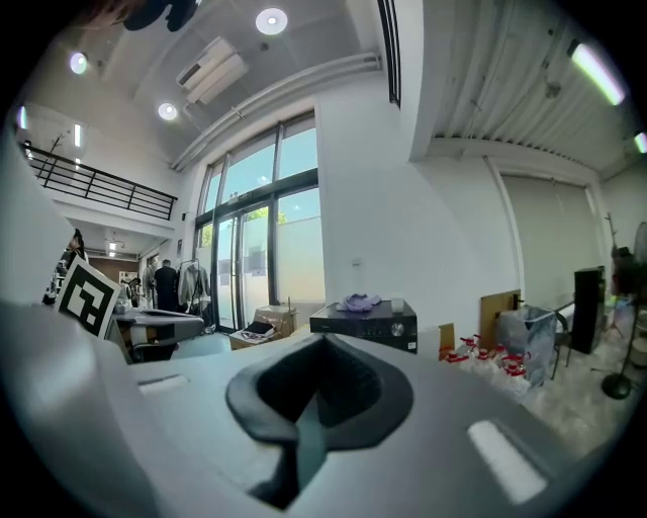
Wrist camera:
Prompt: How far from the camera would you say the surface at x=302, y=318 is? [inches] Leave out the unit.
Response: 77.1

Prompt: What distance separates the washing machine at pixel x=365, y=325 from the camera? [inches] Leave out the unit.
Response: 28.6

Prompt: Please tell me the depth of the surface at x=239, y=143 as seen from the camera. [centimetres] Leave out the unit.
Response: 303.4

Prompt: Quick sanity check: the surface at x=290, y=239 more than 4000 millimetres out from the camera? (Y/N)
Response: N

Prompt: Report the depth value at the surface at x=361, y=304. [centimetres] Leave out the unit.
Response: 92.1

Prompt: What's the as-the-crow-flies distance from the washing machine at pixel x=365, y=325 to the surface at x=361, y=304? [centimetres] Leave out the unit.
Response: 20.3

